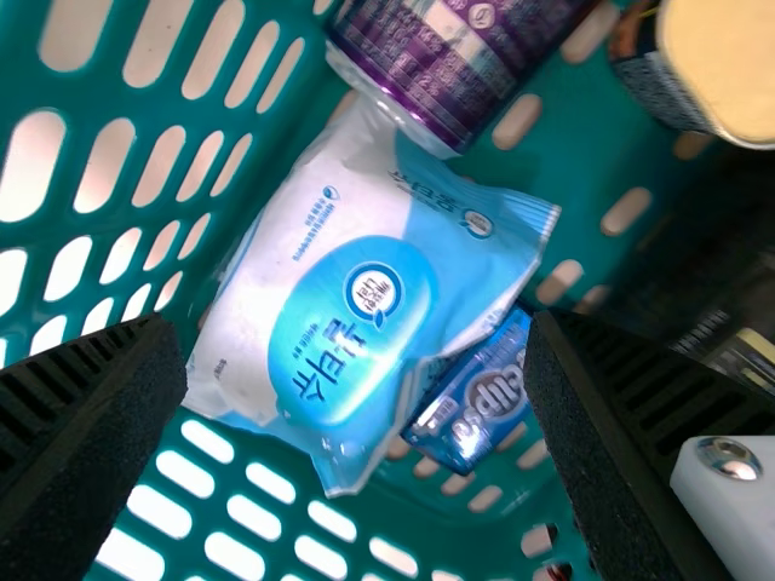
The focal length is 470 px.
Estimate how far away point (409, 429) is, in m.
0.20
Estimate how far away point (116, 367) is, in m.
0.09
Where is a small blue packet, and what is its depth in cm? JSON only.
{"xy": [478, 407], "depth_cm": 19.4}
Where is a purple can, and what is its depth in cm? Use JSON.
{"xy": [455, 67], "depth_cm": 12.4}
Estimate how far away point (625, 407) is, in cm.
8.1
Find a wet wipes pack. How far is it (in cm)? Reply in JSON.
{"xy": [310, 254], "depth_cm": 15.7}
